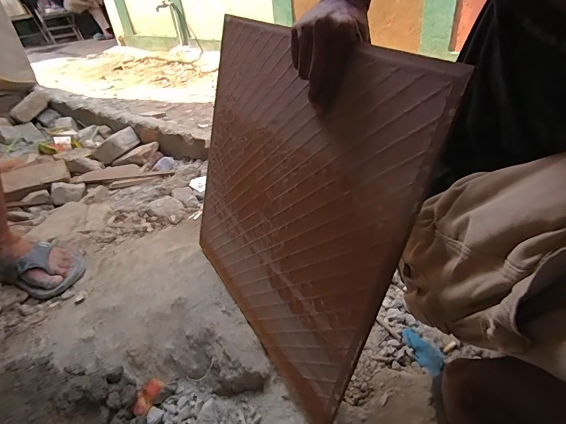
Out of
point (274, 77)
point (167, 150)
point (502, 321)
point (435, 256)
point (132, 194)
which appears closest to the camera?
point (502, 321)

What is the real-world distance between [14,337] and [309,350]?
580mm

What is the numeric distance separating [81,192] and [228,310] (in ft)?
2.569

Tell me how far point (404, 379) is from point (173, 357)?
0.391 meters

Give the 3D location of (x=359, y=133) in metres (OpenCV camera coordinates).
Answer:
(0.081, -0.083, 0.376)

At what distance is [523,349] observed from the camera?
22.8 cm

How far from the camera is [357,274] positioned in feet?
1.293

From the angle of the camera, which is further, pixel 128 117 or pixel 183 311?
pixel 128 117

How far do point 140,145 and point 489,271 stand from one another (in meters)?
1.394

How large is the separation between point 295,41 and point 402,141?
6.73 inches

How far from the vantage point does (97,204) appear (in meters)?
1.091

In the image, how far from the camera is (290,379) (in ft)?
1.757

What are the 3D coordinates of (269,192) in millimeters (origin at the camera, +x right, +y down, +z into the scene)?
(-20, -29, 544)

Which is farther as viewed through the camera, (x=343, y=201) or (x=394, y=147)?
(x=343, y=201)

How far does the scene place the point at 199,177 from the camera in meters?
1.162

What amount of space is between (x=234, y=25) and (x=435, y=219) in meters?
0.469

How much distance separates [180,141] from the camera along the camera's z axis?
4.269 feet

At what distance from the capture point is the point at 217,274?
0.746 meters

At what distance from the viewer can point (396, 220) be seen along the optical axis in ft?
1.137

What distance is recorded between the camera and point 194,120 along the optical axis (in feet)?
7.643

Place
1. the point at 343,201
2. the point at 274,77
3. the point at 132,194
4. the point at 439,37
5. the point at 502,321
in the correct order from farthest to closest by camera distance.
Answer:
the point at 439,37 > the point at 132,194 > the point at 274,77 > the point at 343,201 > the point at 502,321

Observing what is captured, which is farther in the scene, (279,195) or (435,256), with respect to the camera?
(279,195)

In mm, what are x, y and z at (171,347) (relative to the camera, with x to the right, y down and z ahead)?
(-195, 238, 630)
